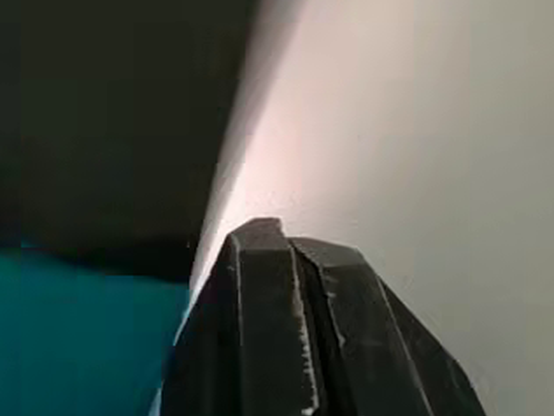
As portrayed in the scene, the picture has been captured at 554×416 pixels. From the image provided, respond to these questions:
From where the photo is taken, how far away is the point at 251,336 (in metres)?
0.065

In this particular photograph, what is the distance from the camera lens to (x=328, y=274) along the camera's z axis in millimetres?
73

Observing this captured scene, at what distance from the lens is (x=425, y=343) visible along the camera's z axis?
69 mm

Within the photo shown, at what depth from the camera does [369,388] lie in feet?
0.205

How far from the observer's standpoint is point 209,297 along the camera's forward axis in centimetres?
6.9

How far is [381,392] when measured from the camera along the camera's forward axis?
0.062 m

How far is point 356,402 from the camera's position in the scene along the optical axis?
61 mm

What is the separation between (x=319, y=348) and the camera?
0.067 meters

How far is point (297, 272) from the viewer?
72 millimetres
